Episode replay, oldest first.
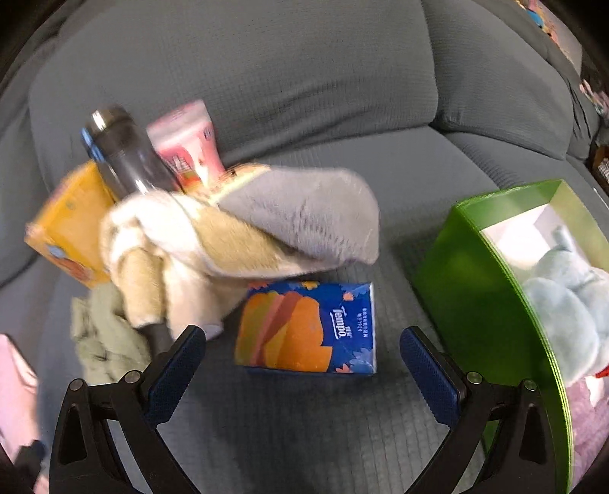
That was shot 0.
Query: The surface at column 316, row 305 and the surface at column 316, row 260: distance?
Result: ~28 millimeters
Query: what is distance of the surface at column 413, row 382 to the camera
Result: ~111 millimeters
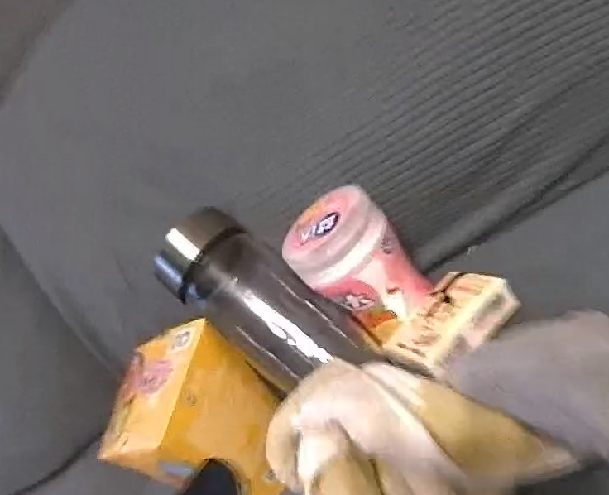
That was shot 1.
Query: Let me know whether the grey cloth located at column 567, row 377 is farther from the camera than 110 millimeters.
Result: yes
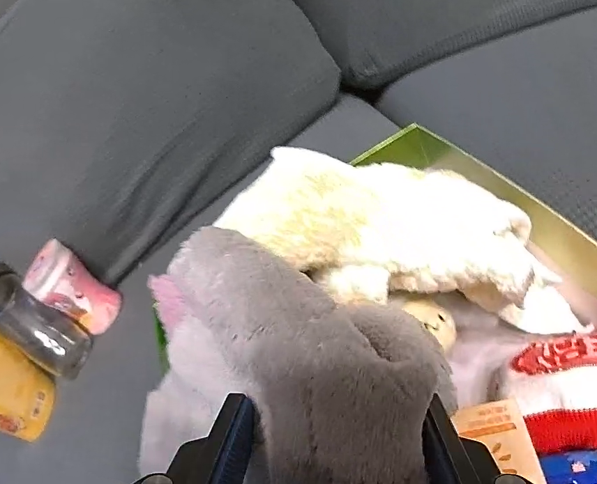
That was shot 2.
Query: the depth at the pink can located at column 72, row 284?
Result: ~400 millimeters
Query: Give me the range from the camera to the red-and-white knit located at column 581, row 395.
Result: ~135 millimeters
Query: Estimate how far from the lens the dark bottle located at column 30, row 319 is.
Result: ~401 millimeters
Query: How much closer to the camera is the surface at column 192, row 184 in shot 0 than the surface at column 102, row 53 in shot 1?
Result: 140 millimeters
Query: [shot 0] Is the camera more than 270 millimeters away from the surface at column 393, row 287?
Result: no
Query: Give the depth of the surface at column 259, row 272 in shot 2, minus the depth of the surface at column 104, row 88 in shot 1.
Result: -249 millimeters
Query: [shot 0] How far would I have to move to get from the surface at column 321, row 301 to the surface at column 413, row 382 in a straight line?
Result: ~74 millimeters
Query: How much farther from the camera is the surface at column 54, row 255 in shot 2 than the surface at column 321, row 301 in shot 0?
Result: 268 millimeters
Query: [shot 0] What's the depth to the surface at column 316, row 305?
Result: ~119 millimeters
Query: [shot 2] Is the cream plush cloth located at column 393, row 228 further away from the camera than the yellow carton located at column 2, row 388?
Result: no
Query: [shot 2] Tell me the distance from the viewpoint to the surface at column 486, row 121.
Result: ~347 millimeters
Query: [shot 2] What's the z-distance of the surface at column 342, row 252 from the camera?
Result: ~143 millimeters
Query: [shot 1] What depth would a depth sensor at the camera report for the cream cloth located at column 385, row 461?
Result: ~216 millimeters
